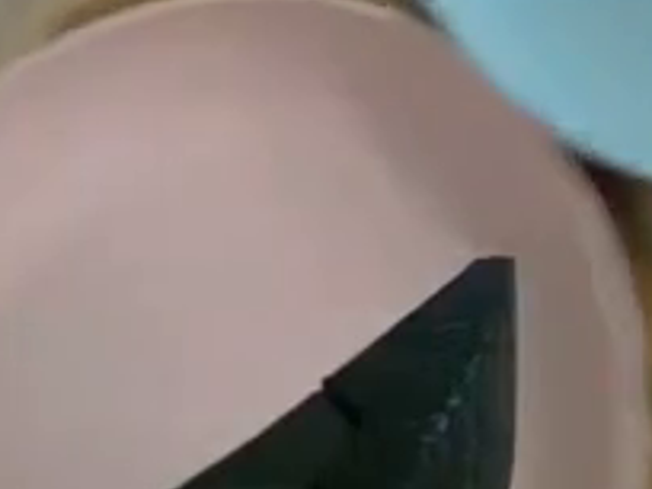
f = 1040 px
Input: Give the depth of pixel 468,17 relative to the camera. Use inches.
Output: Estimated at 7.8 inches.
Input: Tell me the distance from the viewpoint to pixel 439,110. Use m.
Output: Somewhere near 0.214 metres.
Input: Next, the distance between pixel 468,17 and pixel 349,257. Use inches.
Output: Best guess: 2.4 inches.
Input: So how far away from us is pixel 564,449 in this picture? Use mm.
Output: It's roughly 187 millimetres from the lens.
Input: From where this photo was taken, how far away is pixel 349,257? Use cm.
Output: It's 23.1 centimetres away.
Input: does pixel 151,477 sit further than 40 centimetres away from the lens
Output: Nope.
